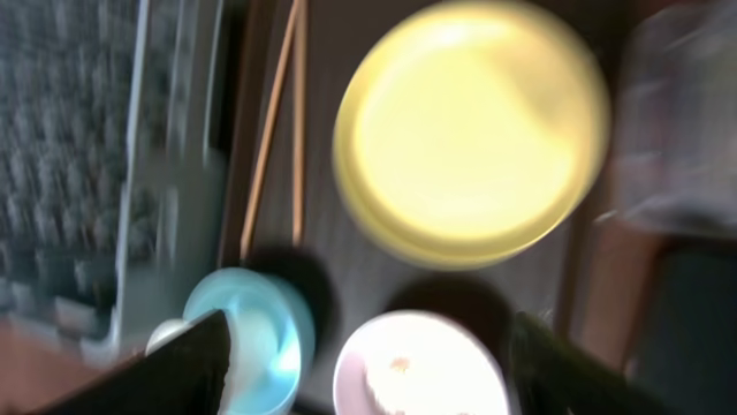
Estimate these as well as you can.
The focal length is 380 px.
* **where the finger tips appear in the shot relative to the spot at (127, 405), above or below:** above
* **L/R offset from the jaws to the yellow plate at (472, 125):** 3 inches right
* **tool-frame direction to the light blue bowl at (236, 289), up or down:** down
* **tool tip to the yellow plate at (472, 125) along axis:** 8 inches
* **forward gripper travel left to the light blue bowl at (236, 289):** 7 inches
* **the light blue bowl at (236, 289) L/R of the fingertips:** left
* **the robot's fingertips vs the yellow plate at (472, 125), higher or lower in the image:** lower
